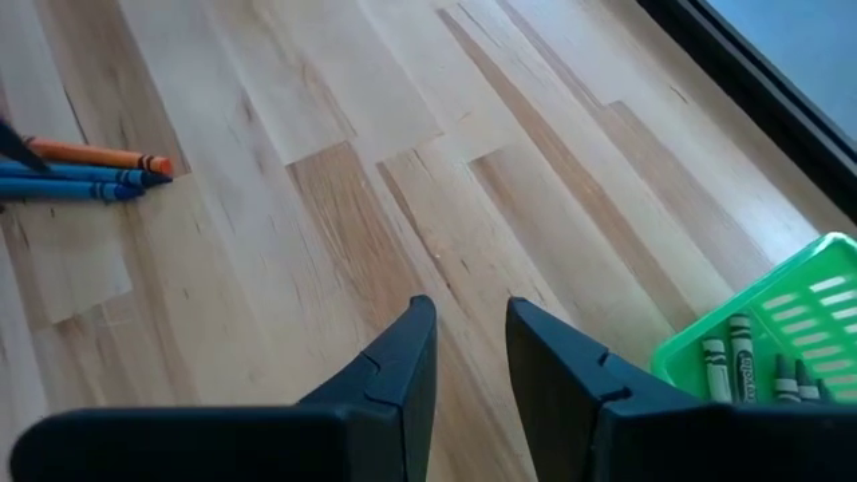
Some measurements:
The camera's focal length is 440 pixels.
Operator: If this photo were rotated 180 degrees, which side would the green basket at pixel 798,301 be on, right or left?
Robot: left
Operator: Suppose the gripper grabbed at its current spot and missed the thin grey paper-wrapped crayon at pixel 790,390; from the camera's view, was the miss to the left or right of the thin grey paper-wrapped crayon at pixel 790,390?
Robot: left
Operator: Swinging the camera to the left, is the green basket at pixel 798,301 lost from view later or earlier than the middle of the current shot?
Robot: earlier
